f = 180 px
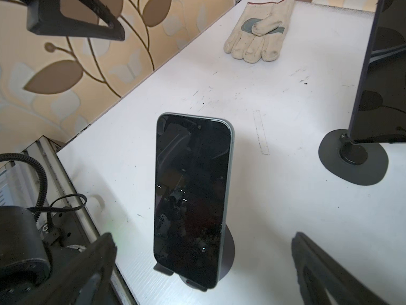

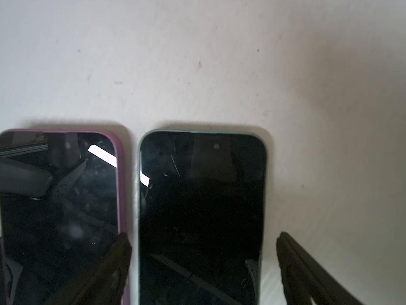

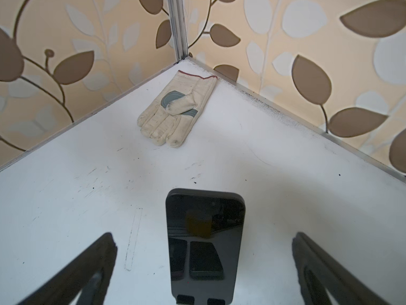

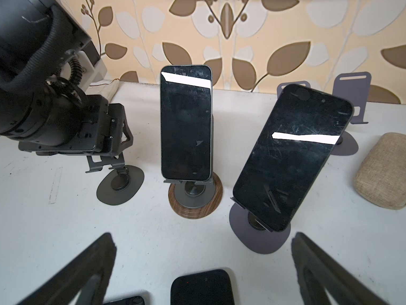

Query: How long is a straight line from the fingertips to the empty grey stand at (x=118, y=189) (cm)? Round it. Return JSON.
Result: {"answer_cm": 28}
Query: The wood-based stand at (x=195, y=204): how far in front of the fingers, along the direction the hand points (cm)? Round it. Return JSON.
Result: {"answer_cm": 15}
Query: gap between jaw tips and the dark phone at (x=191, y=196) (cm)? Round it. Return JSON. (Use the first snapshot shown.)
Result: {"answer_cm": 6}
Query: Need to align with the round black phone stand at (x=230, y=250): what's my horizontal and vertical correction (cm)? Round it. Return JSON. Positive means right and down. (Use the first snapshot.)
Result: {"right_cm": 4, "down_cm": 13}
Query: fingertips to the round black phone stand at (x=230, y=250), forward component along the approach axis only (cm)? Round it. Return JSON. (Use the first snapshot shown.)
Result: {"answer_cm": 9}
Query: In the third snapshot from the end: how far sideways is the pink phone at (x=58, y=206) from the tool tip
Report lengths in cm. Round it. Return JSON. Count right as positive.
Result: {"right_cm": -8}
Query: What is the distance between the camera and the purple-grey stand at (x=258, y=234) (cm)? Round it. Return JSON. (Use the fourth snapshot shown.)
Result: {"answer_cm": 25}
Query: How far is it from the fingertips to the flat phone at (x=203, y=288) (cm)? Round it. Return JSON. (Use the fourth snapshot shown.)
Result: {"answer_cm": 16}
